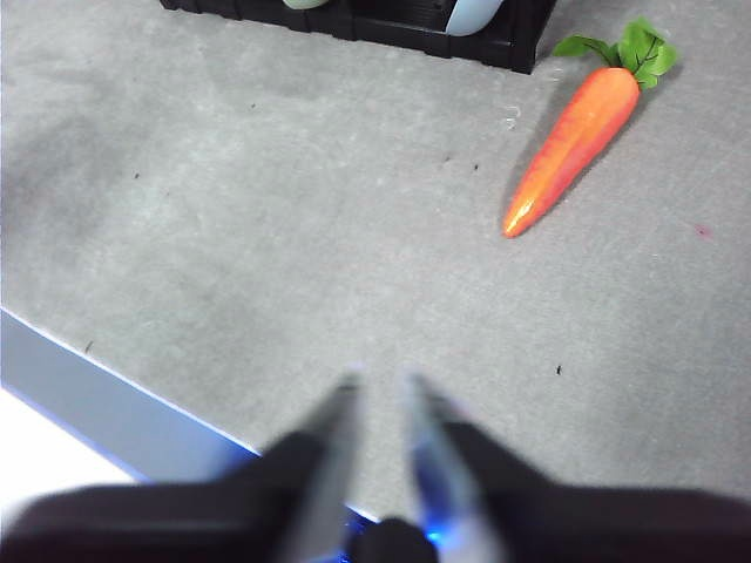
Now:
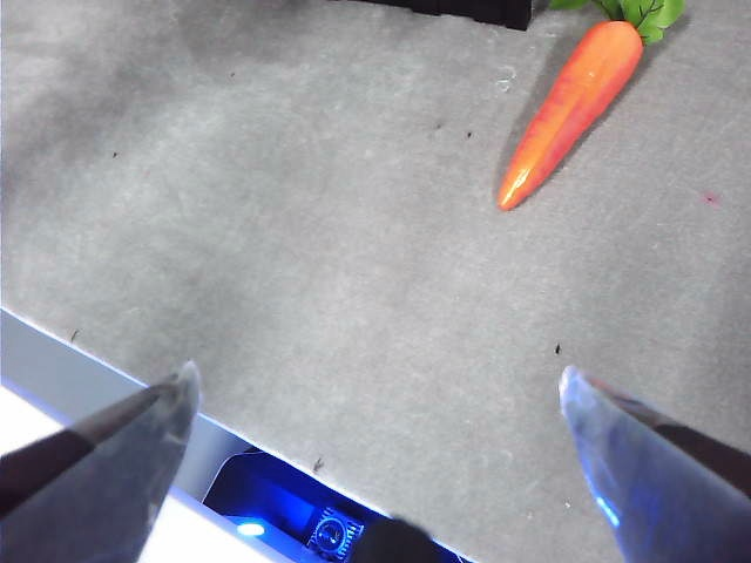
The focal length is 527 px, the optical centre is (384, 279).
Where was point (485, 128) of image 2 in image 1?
[491, 161]
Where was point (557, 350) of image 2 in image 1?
[558, 370]
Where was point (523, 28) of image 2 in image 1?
[528, 72]
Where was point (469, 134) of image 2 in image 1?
[476, 166]
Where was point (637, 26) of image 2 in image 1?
[634, 72]
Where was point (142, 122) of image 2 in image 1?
[165, 147]
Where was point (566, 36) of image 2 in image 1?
[568, 81]
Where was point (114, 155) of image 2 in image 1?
[136, 176]
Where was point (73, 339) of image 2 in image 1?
[87, 350]
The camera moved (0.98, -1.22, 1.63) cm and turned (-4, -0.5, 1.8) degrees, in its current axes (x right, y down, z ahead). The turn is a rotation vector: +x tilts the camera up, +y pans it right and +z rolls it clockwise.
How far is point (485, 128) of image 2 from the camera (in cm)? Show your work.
Match in image 1: (491, 161)
Lens distortion: small
With the camera's turn undone = (491, 161) rotated by (4, 0.5, -1.8) degrees = (493, 118)
Shift in y = 118 − 128 = -10 px
Pixels from centre = 118 − 279 = -161 px
Depth = (focal length × move down − pixels from centre × move ahead) ÷ shift = (527 × (-1.22) − (-161) × 1.63) ÷ (-10) = (-642.94 − (-262.43)) ÷ (-10) = -380.51 ÷ (-10) = 38.1 cm
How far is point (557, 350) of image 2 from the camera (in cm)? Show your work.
Match in image 1: (558, 370)
Lens distortion: small
With the camera's turn undone = (558, 370) rotated by (4, 0.5, -1.8) degrees = (564, 327)
Shift in y = 327 − 350 = -23 px
Pixels from centre = 327 − 279 = 48 px
Depth = (focal length × move down − pixels from centre × move ahead) ÷ shift = (527 × (-1.22) − 48 × 1.63) ÷ (-23) = (-642.94 − 78.24) ÷ (-23) = -721.18 ÷ (-23) = 31.4 cm
